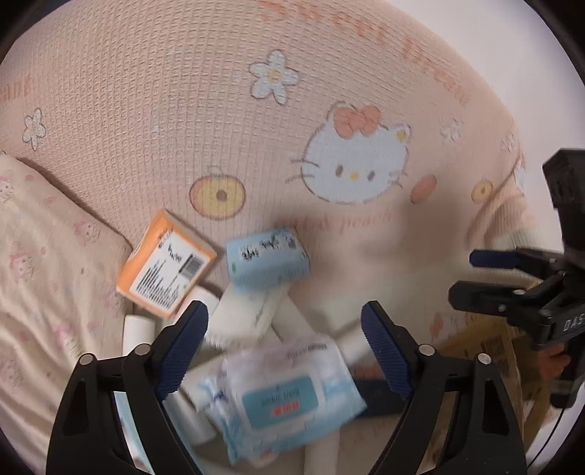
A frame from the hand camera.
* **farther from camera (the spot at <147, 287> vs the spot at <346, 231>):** The spot at <346, 231>
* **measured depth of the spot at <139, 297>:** 8.7 inches
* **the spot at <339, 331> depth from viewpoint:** 12.7 inches
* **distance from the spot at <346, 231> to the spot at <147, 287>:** 11.5 inches
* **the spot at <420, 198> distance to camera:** 13.5 inches
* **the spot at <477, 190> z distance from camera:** 13.7 inches
